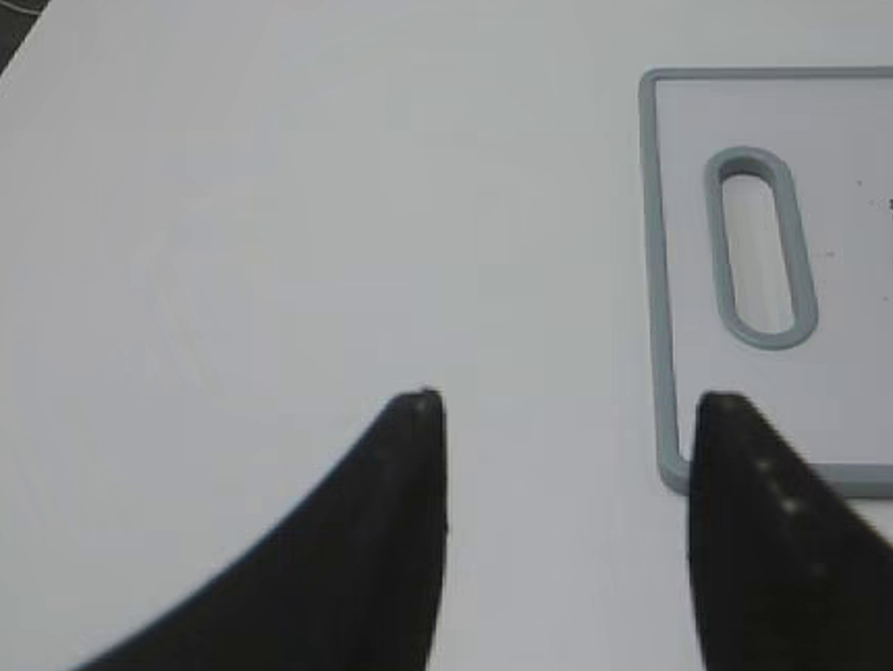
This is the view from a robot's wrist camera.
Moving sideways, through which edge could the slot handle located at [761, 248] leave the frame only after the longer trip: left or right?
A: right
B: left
B

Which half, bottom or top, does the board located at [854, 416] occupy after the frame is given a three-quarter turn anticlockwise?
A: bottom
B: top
A

